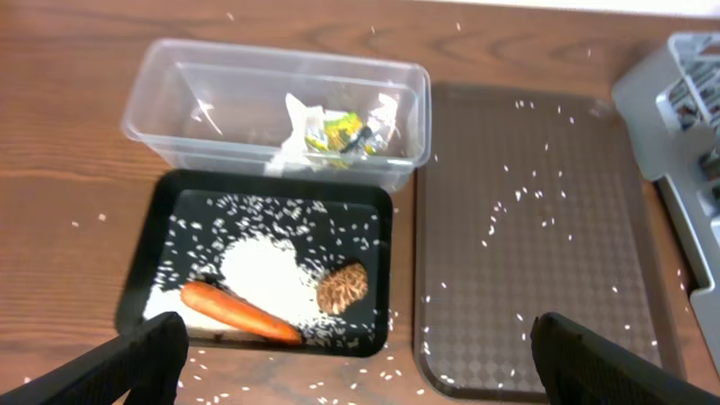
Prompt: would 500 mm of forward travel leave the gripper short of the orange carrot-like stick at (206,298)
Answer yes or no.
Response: No.

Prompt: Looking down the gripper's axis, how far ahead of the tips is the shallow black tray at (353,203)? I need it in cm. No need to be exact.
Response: 34 cm.

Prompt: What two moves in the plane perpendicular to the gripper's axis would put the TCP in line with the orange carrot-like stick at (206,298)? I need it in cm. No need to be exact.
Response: 16 cm to the left, 18 cm down.

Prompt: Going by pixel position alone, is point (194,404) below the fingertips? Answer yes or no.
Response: Yes.

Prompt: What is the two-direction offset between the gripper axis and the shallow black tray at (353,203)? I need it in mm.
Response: 11 mm to the left, 128 mm down.

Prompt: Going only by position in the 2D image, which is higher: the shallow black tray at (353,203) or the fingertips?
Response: The shallow black tray at (353,203).

